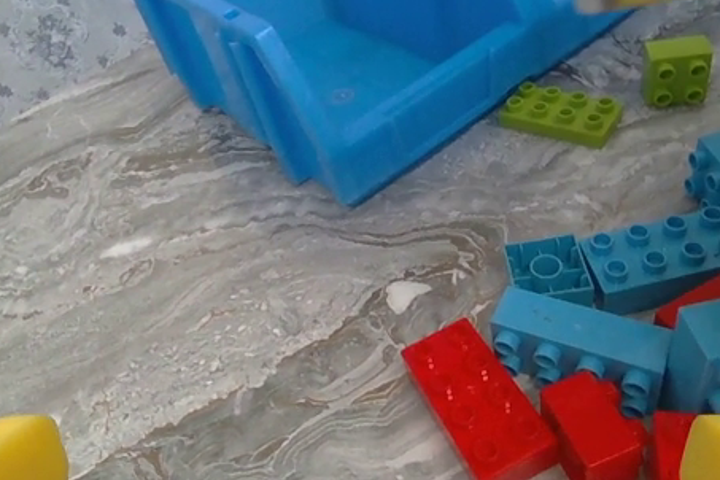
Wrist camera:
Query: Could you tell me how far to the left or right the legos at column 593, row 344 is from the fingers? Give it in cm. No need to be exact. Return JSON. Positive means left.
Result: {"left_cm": -8}
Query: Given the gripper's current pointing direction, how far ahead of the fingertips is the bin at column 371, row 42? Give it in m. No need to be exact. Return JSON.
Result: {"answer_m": 0.42}
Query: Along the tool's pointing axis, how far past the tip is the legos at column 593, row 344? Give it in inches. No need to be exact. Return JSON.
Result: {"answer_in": 5}
